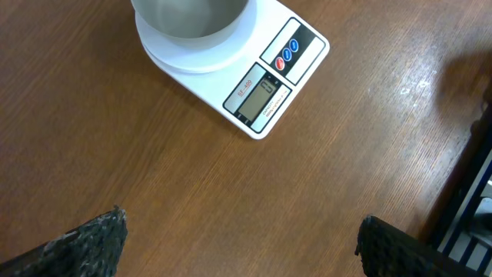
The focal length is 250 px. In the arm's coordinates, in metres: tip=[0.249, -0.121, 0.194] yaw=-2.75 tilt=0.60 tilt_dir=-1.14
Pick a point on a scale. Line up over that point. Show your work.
Scale: pixel (247, 74)
Going straight down, the gripper lands at: (250, 192)
Gap right in the image: about -0.005 m
Gap up in the image: about 0.138 m
Image right, in the arm's axes = (cos(yaw), sin(yaw)) = (cos(-2.75), sin(-2.75)) = (-0.924, -0.382)
Image up, in the arm's axes = (-sin(yaw), cos(yaw)) = (0.382, -0.924)
Move = gap right * image right + gap up * image up = -0.005 * (-0.924, -0.382) + 0.138 * (0.382, -0.924) = (0.057, -0.126) m
Goal = tip + move = (0.249, -0.121) + (0.057, -0.126) = (0.306, -0.247) m
Distance to move = sqrt(0.057^2 + (-0.126)^2) = 0.138 m
Lined up already (within 0.02 m)? 0.138 >= 0.02, so no
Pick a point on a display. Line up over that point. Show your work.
Display: pixel (265, 88)
Going straight down, the gripper lands at: (250, 192)
Gap right in the image: about 0.018 m
Gap up in the image: about 0.121 m
Image right, in the arm's axes = (cos(yaw), sin(yaw)) = (cos(-2.75), sin(-2.75)) = (-0.924, -0.382)
Image up, in the arm's axes = (-sin(yaw), cos(yaw)) = (0.382, -0.924)
Move = gap right * image right + gap up * image up = 0.018 * (-0.924, -0.382) + 0.121 * (0.382, -0.924) = (0.030, -0.119) m
Goal = tip + move = (0.249, -0.121) + (0.030, -0.119) = (0.279, -0.240) m
Distance to move = sqrt(0.030^2 + (-0.119)^2) = 0.123 m
Lined up already (within 0.02 m)? 0.123 >= 0.02, so no
